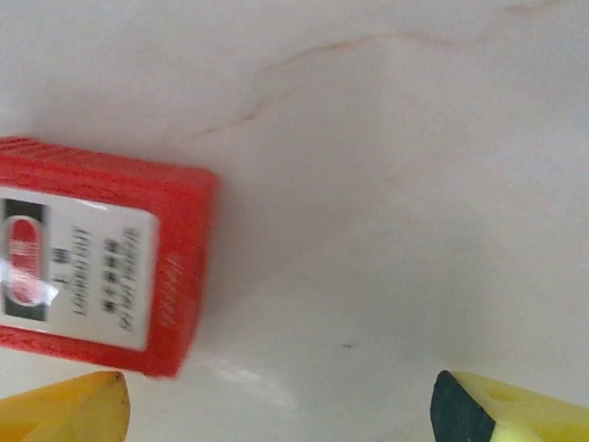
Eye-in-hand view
In camera coordinates, the pale worktop seen at [426, 132] has a depth of 0.090 m.
The straight-line distance between the pale worktop seen at [426, 132] and the red plastic padlock seen at [178, 260] is 0.054 m.
The distance from the camera to point [138, 329] is 0.080 m.
The depth of the red plastic padlock seen at [178, 260] is 0.077 m.
